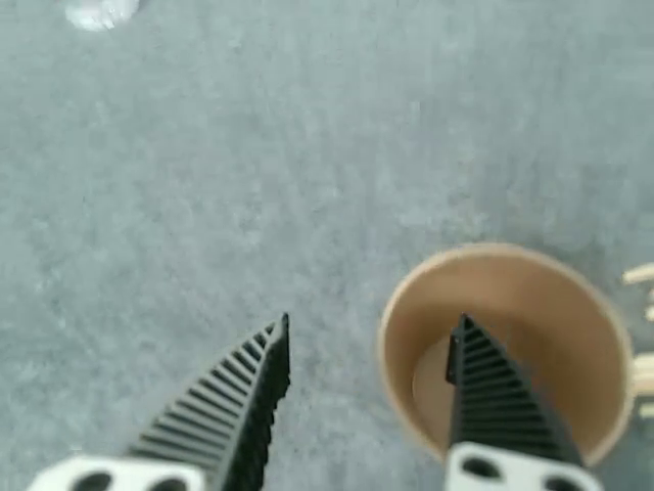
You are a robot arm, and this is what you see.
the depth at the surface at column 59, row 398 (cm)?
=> ~22.7 centimeters.
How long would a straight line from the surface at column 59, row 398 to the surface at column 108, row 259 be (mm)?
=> ~72 millimeters.
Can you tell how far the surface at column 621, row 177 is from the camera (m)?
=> ~0.221 meters.
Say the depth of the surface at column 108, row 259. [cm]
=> ~24.9 centimeters.
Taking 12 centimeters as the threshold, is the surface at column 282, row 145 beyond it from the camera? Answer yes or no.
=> Yes.
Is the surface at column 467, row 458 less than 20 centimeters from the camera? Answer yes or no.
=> Yes.
